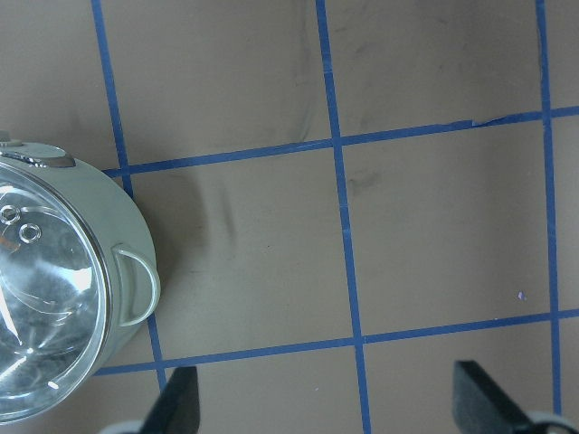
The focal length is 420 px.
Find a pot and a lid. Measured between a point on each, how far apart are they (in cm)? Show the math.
Pot: pixel (79, 278), depth ≈ 44.7 cm
Lid: pixel (52, 279), depth ≈ 44.3 cm
Difference across the image ≈ 2.7 cm
Depth difference = 44.7 − 44.3 = 0.4 cm
Total distance = √(difference across the image² + depth difference²) = √(2.7² + 0.4²) = 2.7 cm
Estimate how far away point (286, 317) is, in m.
0.501
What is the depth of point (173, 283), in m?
0.495
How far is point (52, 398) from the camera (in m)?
0.375
